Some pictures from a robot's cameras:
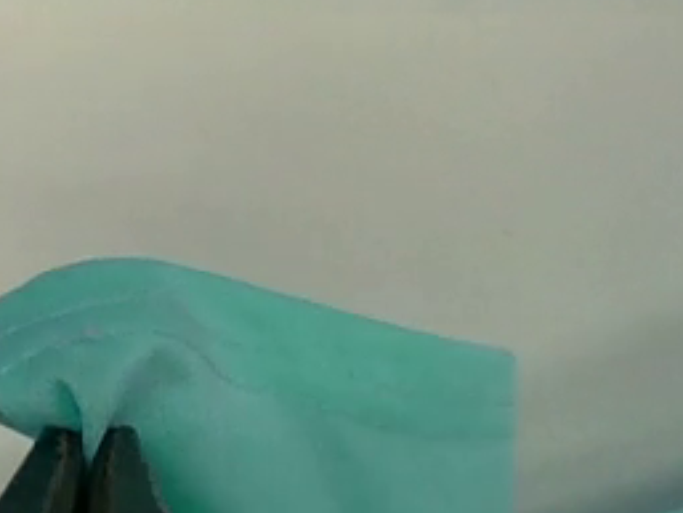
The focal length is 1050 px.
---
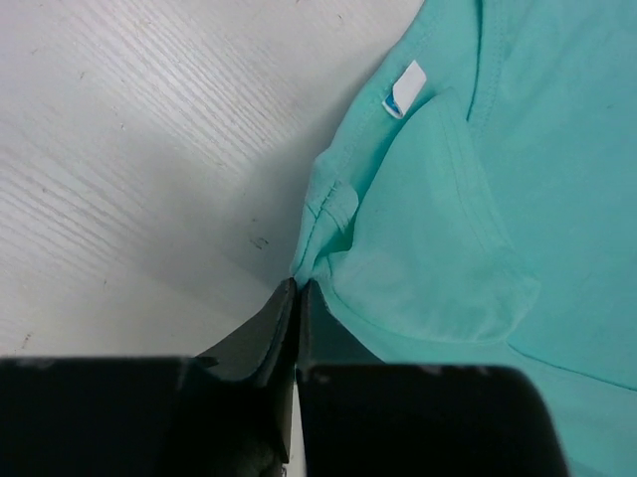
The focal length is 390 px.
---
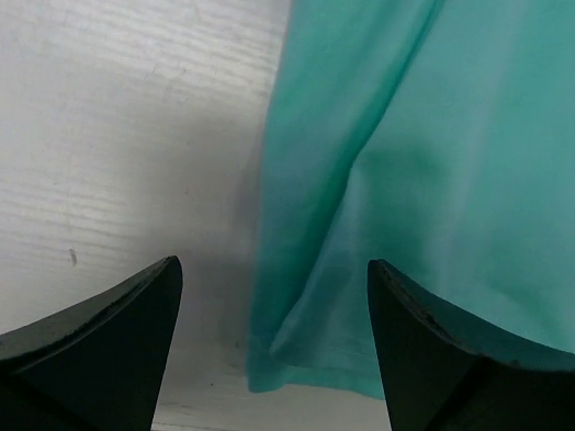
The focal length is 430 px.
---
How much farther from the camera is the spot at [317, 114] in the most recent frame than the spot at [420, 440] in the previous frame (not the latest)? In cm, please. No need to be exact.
13 cm
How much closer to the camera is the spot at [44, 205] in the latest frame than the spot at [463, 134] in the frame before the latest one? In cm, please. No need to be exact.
7 cm
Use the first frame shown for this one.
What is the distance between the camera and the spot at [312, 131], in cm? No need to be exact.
44 cm
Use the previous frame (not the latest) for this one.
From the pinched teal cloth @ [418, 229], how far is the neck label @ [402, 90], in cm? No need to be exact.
8 cm
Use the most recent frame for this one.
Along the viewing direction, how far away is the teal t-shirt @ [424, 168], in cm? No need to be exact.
16 cm
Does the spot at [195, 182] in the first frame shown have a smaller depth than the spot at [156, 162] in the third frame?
nope
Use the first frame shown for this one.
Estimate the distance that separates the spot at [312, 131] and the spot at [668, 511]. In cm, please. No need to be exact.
20 cm
